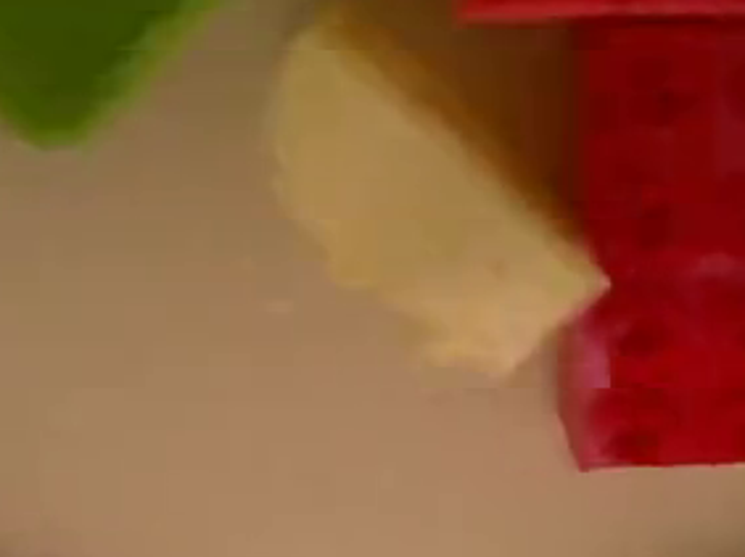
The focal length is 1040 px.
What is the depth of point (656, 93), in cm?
13.2
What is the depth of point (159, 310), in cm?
16.5
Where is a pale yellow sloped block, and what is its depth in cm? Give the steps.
Location: (421, 217)
Opposite edges: (287, 61), (538, 347)
Apparent size = sqrt((538 - 287)^2 + (347 - 61)^2) = 381 px
Physical size: about 4.8 cm
Distance from the camera = focal length * physical size / apparent size = 1040 * 4.8 / 381 = 13.1 cm
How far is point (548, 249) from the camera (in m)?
0.127
